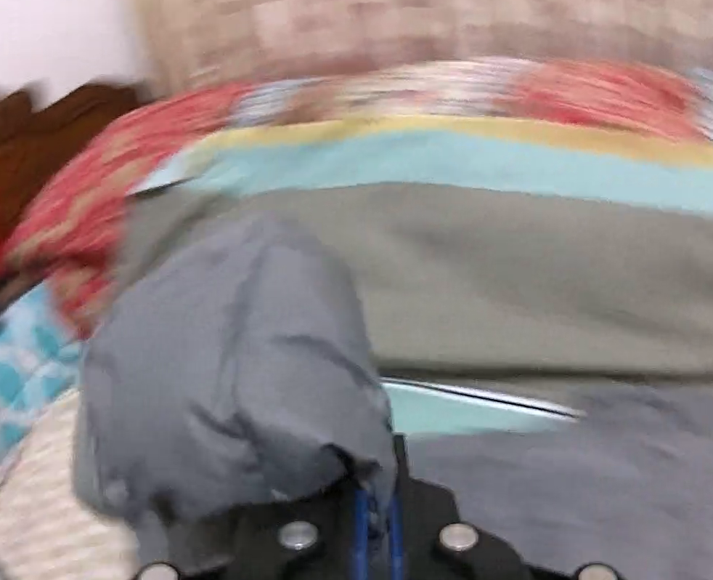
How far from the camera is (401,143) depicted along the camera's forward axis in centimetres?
51.8

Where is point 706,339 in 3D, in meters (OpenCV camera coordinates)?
(0.316, 0.033, 0.315)

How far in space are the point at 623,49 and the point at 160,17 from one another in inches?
49.47

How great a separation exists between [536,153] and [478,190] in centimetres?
8.0

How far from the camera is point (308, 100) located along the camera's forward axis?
0.637 metres

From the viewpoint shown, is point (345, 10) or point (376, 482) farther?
point (345, 10)

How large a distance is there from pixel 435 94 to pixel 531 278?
0.939 feet

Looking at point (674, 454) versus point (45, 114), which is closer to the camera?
point (674, 454)

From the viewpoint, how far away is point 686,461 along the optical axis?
232 mm

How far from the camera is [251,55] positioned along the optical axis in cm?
111.9

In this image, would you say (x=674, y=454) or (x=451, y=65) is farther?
(x=451, y=65)

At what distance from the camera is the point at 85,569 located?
30.6 cm

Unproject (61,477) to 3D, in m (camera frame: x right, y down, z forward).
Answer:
(-0.358, 0.208, 0.416)

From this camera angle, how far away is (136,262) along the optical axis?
593mm

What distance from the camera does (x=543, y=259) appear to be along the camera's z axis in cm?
40.0

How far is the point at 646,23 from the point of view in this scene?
732mm

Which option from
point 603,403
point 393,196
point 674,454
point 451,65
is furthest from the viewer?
point 451,65

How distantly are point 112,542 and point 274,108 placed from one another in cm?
62.0

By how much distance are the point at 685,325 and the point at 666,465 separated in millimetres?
155

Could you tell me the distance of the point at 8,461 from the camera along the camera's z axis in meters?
0.441

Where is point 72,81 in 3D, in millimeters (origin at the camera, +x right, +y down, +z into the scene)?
(-751, -586, 930)

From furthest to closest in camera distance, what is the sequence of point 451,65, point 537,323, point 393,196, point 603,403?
point 451,65 → point 393,196 → point 537,323 → point 603,403

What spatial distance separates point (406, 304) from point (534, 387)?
14.5cm
